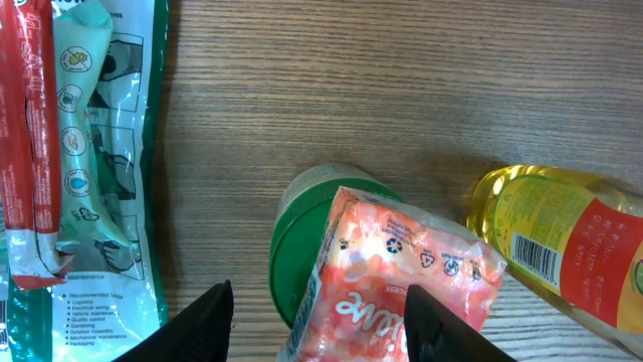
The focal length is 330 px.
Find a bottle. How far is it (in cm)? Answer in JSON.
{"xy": [557, 216], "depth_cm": 14.4}
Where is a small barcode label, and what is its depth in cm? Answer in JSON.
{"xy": [541, 259], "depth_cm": 14.8}
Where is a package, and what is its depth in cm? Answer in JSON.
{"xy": [394, 246], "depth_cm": 9.2}
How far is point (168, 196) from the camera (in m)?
0.20
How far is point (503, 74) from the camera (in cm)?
19.7
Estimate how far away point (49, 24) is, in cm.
13.2
